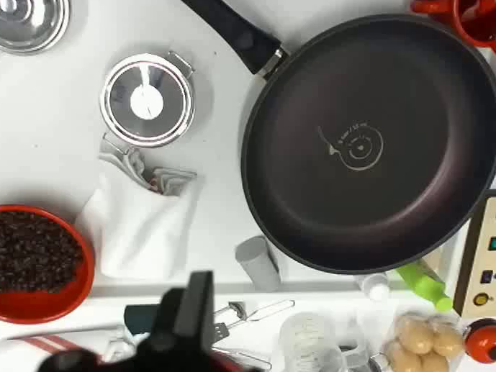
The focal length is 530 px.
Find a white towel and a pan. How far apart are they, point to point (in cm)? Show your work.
White towel: pixel (134, 221), depth ≈ 66.8 cm
Pan: pixel (374, 137), depth ≈ 65.3 cm
Difference in the image plane ≈ 31.7 cm
Depth difference = 66.8 − 65.3 = 1.5 cm
Distance = √(difference in the image plane² + depth difference²) = √(31.7² + 1.5²) = 31.7 cm
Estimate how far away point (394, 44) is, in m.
0.60
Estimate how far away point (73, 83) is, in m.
0.59
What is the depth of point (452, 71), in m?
0.61
